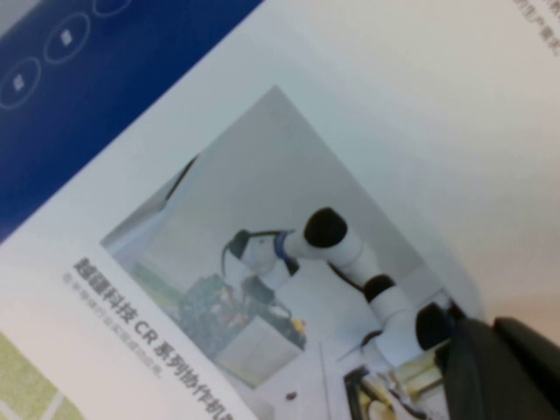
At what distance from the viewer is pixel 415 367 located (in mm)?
120

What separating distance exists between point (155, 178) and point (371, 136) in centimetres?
5.0

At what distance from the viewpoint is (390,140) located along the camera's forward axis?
0.381 feet

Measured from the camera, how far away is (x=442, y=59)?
11.4 cm

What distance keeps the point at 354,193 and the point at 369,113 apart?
0.70 inches

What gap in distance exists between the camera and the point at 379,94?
116 millimetres

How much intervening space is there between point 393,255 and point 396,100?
3.4cm

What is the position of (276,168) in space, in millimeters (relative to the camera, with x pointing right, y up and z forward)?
(-1, 12, 119)

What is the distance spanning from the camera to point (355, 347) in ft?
0.40

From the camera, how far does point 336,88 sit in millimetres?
116

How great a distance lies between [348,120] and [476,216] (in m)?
0.04

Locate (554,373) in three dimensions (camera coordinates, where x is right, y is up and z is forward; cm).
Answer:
(4.8, -2.6, 9.3)

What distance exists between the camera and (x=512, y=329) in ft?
0.36

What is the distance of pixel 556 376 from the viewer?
0.299ft

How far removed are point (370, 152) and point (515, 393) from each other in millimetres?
56

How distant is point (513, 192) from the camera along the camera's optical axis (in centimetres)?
11.5

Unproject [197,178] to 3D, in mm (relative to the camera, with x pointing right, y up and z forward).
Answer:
(-19, 10, 122)
